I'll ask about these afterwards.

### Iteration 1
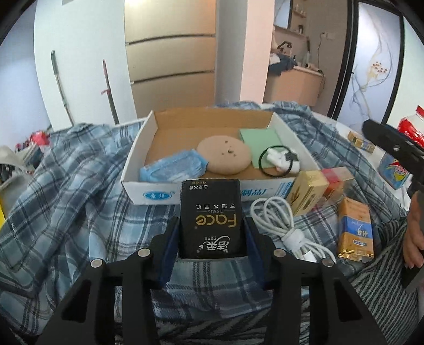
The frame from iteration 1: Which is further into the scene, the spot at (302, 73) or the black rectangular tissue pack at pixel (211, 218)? spot at (302, 73)

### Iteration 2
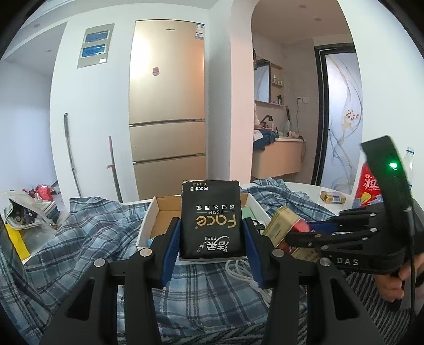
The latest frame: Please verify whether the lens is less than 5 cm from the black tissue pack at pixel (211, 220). no
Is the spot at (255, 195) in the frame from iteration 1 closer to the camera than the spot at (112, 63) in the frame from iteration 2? yes
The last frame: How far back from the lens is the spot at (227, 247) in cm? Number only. 10.1
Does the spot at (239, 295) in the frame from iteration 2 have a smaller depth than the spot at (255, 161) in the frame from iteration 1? yes
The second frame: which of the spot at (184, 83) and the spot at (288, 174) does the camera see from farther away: spot at (288, 174)
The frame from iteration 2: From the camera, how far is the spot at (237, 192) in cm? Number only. 12.4
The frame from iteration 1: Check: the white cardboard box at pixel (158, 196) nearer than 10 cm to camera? no
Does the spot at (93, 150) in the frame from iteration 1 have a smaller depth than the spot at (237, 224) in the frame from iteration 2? no
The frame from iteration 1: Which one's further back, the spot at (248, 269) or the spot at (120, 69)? spot at (120, 69)
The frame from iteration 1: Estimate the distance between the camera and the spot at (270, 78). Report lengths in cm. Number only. 121.4
